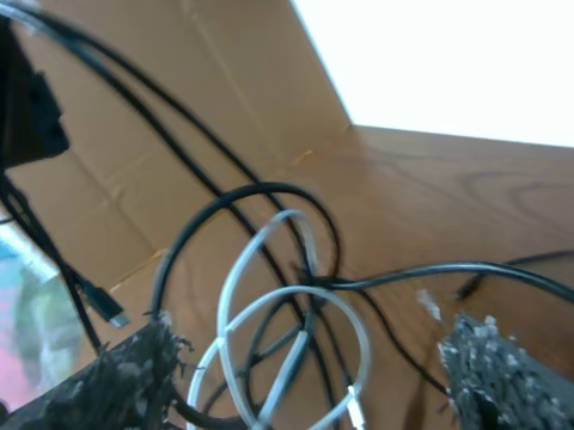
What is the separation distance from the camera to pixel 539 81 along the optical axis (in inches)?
18.30

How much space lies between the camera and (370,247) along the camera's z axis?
0.534m

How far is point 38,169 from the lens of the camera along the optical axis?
840 millimetres

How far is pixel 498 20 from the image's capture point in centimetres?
46.8

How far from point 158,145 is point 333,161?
0.401 metres

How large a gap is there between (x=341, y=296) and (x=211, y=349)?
0.194m

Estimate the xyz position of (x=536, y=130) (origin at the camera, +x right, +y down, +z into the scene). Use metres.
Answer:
(0.341, -0.115, 0.514)

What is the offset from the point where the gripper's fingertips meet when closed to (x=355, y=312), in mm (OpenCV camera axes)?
(76, 78, 350)

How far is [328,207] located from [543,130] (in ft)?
1.142

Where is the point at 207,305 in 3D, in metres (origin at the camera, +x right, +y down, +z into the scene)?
(-0.130, 0.148, 0.643)

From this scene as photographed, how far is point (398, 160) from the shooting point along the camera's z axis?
70.5cm

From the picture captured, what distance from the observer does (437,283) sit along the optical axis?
0.415 meters

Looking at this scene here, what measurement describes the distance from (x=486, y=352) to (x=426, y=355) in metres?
0.311

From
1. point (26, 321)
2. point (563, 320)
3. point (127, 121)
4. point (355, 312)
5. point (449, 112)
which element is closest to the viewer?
point (563, 320)

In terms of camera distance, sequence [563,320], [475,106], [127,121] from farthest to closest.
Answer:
[127,121] → [475,106] → [563,320]

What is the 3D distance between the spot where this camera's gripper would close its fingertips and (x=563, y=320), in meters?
0.314

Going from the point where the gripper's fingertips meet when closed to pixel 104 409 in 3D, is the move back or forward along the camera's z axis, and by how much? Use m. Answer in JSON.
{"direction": "back", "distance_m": 0.030}

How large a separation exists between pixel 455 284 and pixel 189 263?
0.573 meters

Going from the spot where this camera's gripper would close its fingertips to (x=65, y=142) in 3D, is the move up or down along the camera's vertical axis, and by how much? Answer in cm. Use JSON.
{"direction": "up", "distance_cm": 7.5}

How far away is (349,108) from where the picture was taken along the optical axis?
0.993m

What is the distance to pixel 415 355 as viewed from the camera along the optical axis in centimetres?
35.7

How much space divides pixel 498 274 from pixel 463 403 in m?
0.346

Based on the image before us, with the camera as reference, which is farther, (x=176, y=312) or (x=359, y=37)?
(x=359, y=37)

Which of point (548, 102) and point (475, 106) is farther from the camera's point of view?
point (475, 106)

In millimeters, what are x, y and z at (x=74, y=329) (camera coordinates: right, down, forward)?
(-517, 279, 961)

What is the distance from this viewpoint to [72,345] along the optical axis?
0.967 m

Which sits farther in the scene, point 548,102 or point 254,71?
point 254,71
